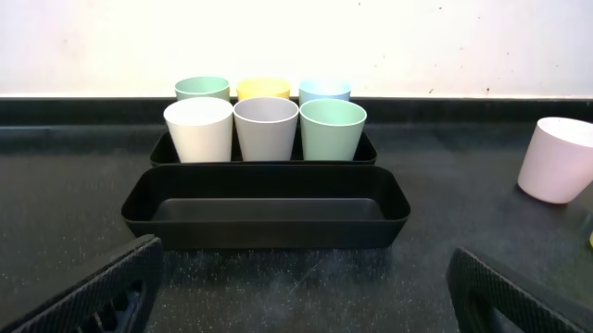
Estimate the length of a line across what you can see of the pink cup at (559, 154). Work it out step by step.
True size: about 10.7 cm
Endpoints: (550, 201), (567, 118)
Size in the image = sqrt((567 - 550)^2 + (201 - 118)^2) = 85 px
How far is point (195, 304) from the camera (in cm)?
24.2
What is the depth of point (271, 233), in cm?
28.3
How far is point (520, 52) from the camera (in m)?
0.540
